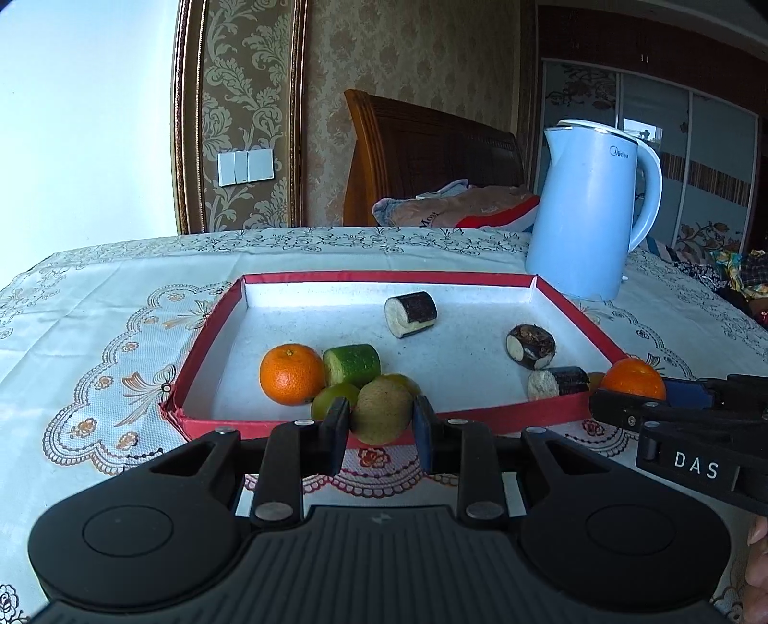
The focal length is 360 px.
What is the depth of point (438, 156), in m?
1.50
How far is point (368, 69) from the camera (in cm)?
113.9
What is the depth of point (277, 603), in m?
0.04
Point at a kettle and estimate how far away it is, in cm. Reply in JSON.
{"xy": [582, 239], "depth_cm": 40.4}
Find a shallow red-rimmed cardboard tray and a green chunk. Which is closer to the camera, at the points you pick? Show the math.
Shallow red-rimmed cardboard tray: pixel (321, 310), depth ≈ 34.5 cm
Green chunk: pixel (355, 365), depth ≈ 23.2 cm
Depths: 23.2 < 34.5
Closer: green chunk
